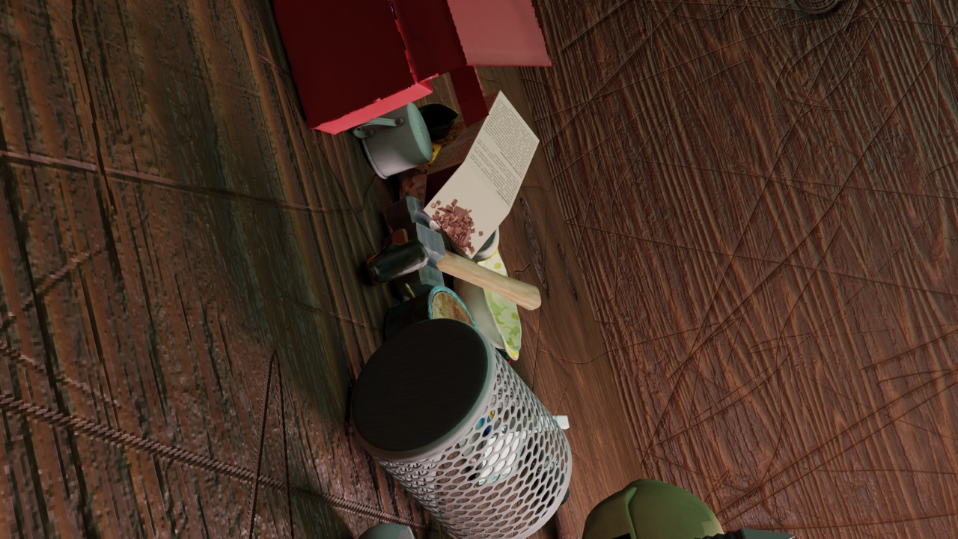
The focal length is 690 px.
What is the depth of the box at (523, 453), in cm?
93.8
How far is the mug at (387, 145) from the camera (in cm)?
86.7
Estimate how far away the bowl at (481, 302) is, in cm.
107.6
